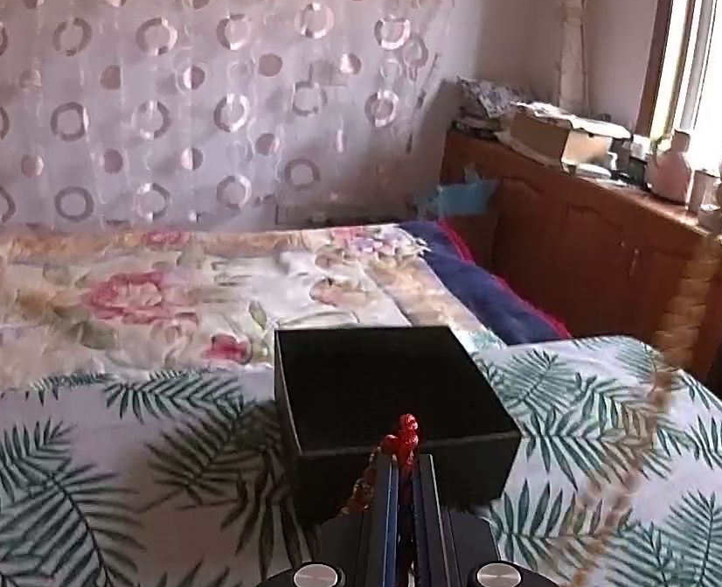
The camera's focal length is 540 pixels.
Of pixel (x=123, y=422) and pixel (x=230, y=130), the more remote from the camera is pixel (x=230, y=130).
Of pixel (x=268, y=255) and pixel (x=479, y=345), the more remote from the camera is pixel (x=268, y=255).
Of pixel (x=682, y=71) and pixel (x=472, y=86), the more remote from the camera is pixel (x=472, y=86).
The segment joining pixel (x=123, y=422) and pixel (x=472, y=86) has a length of 220 cm.
From the look of it, pixel (x=247, y=164) is 208 cm from the camera.
